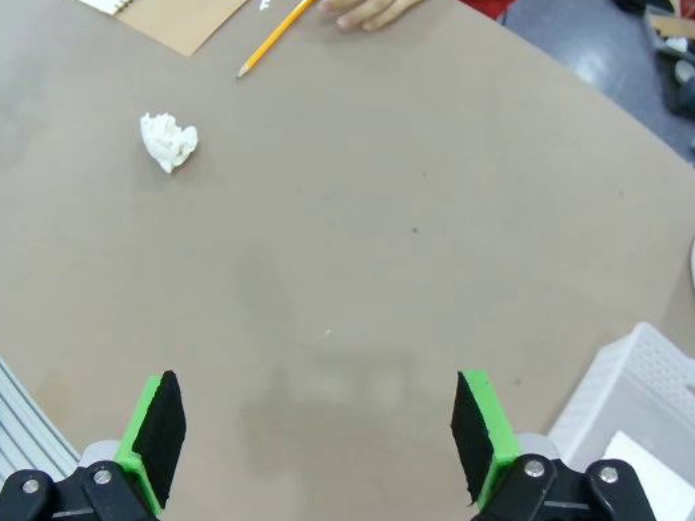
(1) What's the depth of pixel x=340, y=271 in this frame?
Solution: ~0.401 metres
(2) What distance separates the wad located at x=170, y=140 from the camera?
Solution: ~0.419 metres
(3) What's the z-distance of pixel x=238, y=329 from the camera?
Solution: ~0.390 metres
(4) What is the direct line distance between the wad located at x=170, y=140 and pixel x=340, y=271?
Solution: ~0.199 metres
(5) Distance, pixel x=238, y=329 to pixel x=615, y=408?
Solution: ~0.332 metres
